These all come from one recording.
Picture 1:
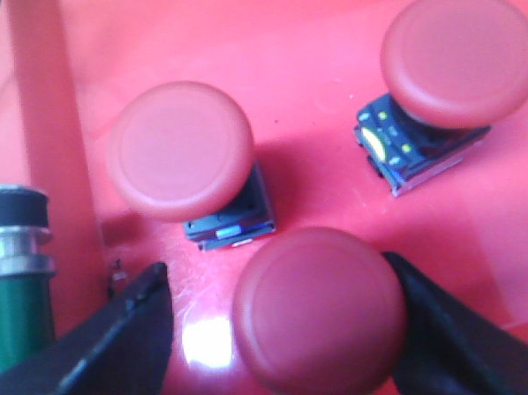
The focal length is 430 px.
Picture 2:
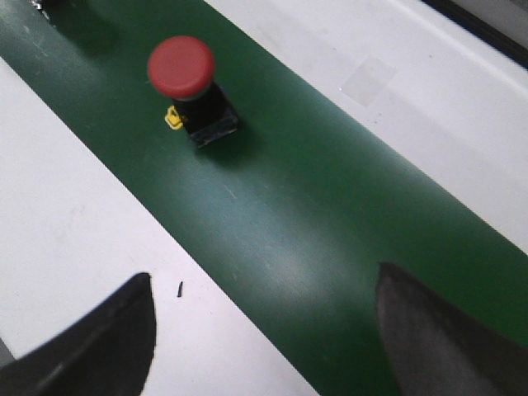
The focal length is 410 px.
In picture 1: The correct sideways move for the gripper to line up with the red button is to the right.
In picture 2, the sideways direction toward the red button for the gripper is left.
